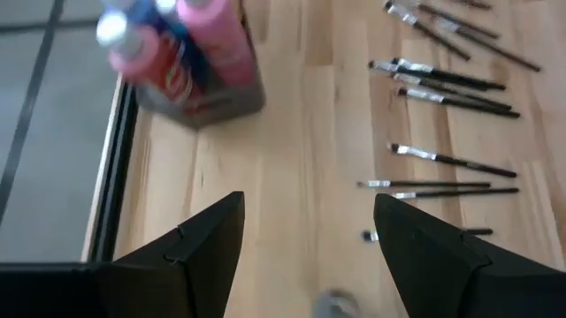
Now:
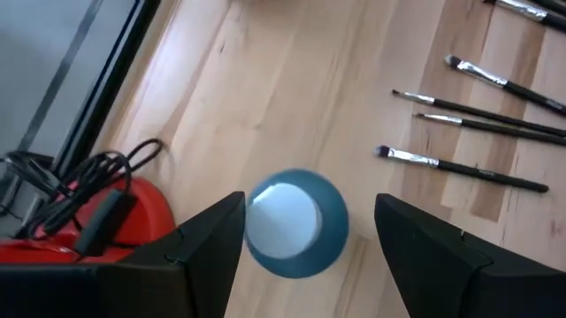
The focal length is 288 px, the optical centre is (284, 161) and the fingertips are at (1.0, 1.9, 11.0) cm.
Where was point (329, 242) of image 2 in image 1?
out of view
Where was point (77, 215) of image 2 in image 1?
out of view
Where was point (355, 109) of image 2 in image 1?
[333, 204]
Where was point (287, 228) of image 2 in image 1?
out of view
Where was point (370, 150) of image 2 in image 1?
[357, 236]
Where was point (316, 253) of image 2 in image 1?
out of view
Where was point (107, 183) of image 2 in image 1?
out of view
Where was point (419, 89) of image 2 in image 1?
[376, 175]
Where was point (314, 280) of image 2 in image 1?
out of view
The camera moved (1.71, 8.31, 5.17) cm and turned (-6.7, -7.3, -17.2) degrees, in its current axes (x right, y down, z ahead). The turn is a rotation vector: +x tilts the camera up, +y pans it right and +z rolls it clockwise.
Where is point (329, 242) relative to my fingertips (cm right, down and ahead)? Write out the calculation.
In image 1: out of view, so can't triangulate
Estimated depth ~ 12.1 cm
Right of the camera = (x - centre x) * depth / focal length = (329 - 284) * 12.1 / 288 = 1.9 cm
Down from the camera = (y - centre y) * depth / focal length = (242 - 161) * 12.1 / 288 = 3.4 cm
From the fingertips = (right, down, depth) - fingertips = (1.9, 3.4, 12.1) - (1.0, 1.9, 11.0) = (0.9, 1.5, 1.1) cm
Would the fingertips close on that exact spot? no
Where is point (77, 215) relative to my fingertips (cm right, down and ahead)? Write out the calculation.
In image 1: out of view, so can't triangulate
Estimated depth ~ 25.7 cm
Right of the camera ~ -18.8 cm
Down from the camera ~ 4.9 cm
From the fingertips = (right, down, depth) - fingertips = (-18.8, 4.9, 25.7) - (1.0, 1.9, 11.0) = (-19.8, 3.0, 14.7) cm
Would the fingertips close on that exact spot? no
